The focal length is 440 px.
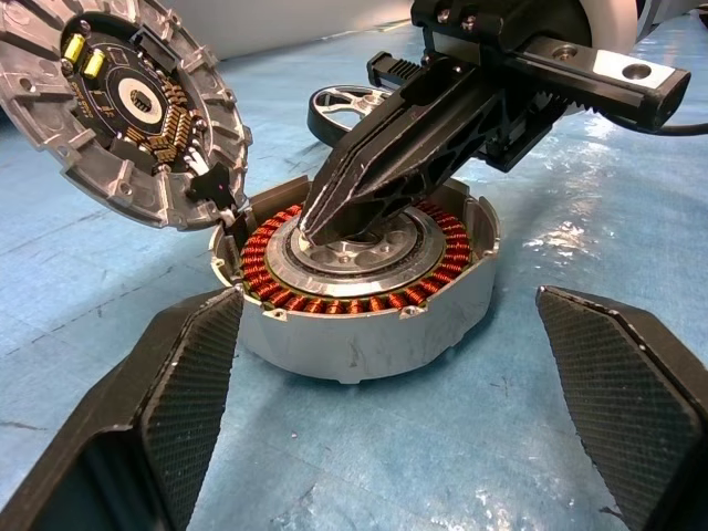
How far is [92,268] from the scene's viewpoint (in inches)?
7.97

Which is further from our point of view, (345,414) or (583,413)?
(345,414)

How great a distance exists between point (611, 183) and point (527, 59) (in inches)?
5.70

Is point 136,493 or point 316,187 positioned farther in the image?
point 316,187

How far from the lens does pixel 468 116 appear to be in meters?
0.127

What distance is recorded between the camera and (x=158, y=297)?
18.1 centimetres

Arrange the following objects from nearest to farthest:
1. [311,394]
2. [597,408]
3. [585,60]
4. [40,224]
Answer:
[597,408] → [585,60] → [311,394] → [40,224]

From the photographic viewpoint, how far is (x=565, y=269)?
0.175 meters

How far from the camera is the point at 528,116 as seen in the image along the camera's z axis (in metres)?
0.145

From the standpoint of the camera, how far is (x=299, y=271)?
0.455ft

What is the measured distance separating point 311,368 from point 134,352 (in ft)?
0.200

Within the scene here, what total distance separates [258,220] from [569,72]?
0.115m

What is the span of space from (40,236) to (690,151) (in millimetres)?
376

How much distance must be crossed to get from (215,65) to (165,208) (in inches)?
3.01

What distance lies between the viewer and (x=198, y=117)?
0.163m

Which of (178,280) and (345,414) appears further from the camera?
(178,280)

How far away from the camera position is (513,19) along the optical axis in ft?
0.375

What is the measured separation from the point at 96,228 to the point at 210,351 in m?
0.193

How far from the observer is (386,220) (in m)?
0.154

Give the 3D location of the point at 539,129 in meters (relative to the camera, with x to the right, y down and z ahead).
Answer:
(0.063, -0.048, 0.150)

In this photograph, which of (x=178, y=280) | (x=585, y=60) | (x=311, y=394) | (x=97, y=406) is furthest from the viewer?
(x=178, y=280)

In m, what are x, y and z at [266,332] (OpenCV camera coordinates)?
(-0.025, 0.018, 0.123)

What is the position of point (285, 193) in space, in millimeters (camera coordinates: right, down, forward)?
(-28, -30, 178)
